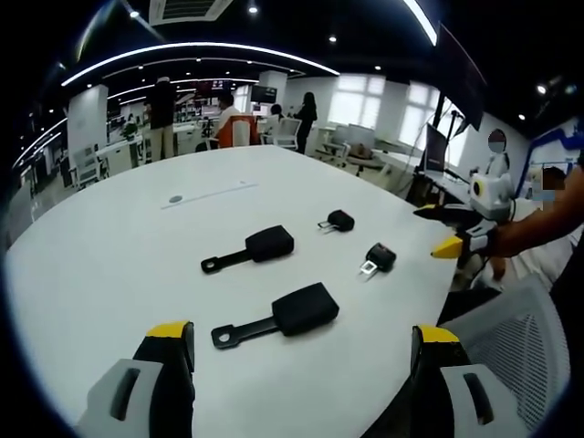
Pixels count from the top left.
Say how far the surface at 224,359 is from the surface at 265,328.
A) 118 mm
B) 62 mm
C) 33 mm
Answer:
B)
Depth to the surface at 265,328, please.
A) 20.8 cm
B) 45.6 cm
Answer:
A)
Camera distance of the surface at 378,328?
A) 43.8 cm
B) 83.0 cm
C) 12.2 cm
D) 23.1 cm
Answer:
D)
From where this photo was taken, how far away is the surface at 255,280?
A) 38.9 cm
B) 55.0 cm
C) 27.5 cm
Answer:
C)
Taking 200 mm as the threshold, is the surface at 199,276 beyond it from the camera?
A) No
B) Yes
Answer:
B)
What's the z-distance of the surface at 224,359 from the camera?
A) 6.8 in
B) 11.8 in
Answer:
A)
